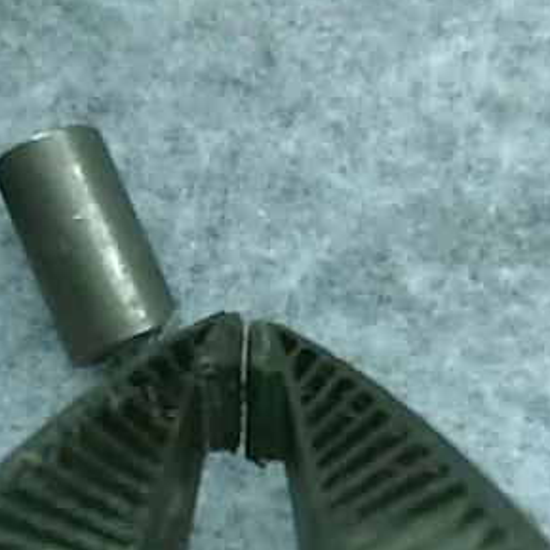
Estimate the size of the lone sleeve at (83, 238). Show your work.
Actual size: about 3.5 cm
Edge pixels: (41, 135), (129, 348)
Size in pixels = sqrt((129 - 41)^2 + (348 - 135)^2) = 230 px
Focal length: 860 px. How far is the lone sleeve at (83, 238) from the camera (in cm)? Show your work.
Distance = focal length * actual size / size in pixels = 860 * 3.5 / 230 = 13.1 cm
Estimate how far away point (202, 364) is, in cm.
11.1
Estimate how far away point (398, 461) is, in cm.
9.7
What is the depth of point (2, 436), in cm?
13.9
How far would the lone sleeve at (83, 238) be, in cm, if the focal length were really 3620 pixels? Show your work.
Distance = focal length * actual size / size in pixels = 3620 * 3.5 / 230 = 55.1 cm
